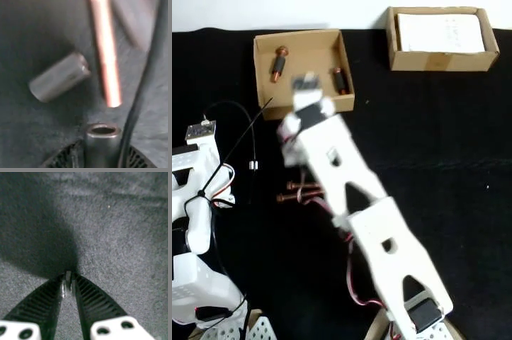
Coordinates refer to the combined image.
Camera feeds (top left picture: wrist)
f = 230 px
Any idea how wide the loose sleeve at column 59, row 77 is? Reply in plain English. The width of the loose sleeve at column 59, row 77 is 1.9 cm.
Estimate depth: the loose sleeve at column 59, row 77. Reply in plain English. Seen from the camera, the loose sleeve at column 59, row 77 lies at a depth of 15.6 cm.
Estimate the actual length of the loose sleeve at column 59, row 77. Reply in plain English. In real life, the loose sleeve at column 59, row 77 is about 4.4 cm long.
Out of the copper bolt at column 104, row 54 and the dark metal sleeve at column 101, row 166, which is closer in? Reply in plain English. Looking at the copper bolt at column 104, row 54 and the dark metal sleeve at column 101, row 166, what sits nearer the lens is the dark metal sleeve.
